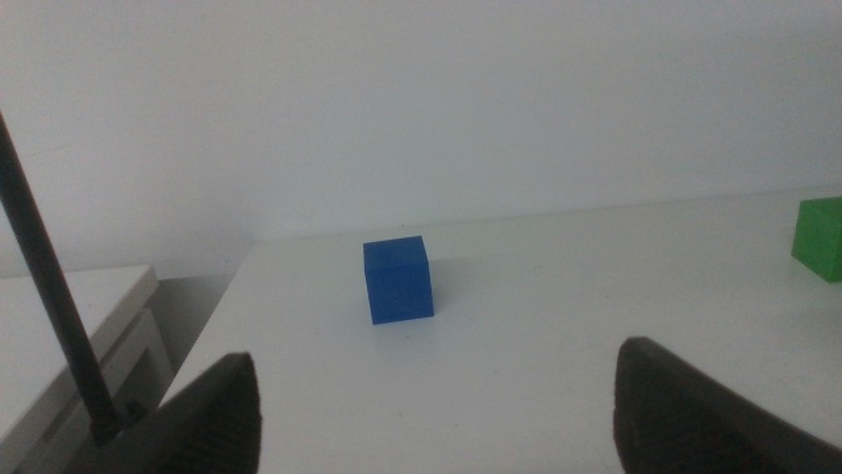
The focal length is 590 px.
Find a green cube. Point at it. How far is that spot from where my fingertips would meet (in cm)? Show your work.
Where the fingertips would meet: pixel (440, 392), depth ≈ 11.9 cm
Green cube: pixel (820, 237), depth ≈ 48.2 cm
Forward = object depth - fingertip depth = 48.2 - 11.9 = 36.3 cm
Right of the fingertips ≈ 31.8 cm
Down from the fingertips ≈ -3.1 cm
Total distance = √(forward² + right² + down²) = √(36.3² + 31.8² + (-3.1)²) = 48.4 cm
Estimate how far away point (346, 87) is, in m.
0.599
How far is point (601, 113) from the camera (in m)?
0.612
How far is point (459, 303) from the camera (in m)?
0.507
